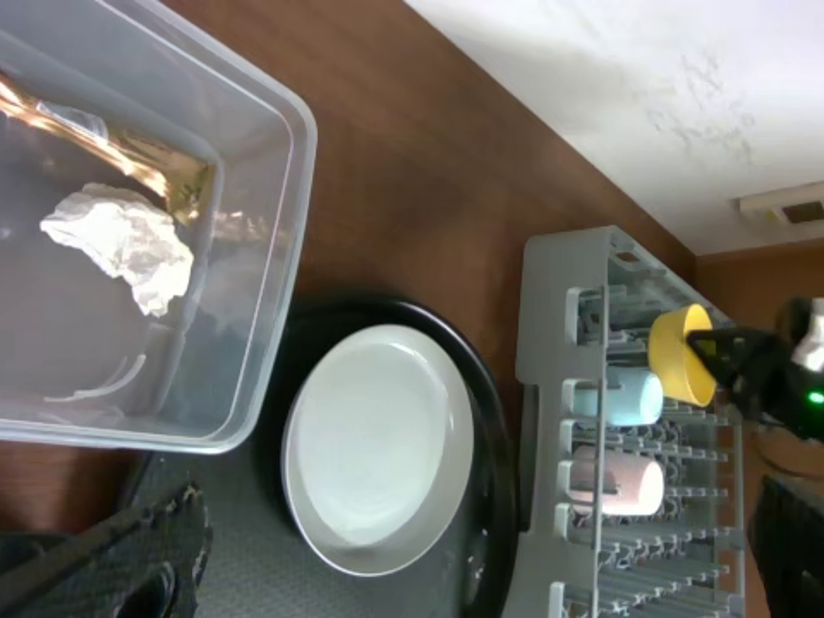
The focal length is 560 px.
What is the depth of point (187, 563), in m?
0.090
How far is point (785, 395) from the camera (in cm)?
50.1
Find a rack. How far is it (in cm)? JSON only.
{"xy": [648, 582], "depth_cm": 64.5}
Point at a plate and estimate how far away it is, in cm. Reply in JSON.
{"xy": [381, 431], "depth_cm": 44.8}
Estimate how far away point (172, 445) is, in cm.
23.3
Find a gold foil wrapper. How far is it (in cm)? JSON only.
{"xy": [175, 174], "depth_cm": 31.4}
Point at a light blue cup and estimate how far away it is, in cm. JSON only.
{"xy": [632, 395], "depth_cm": 59.7}
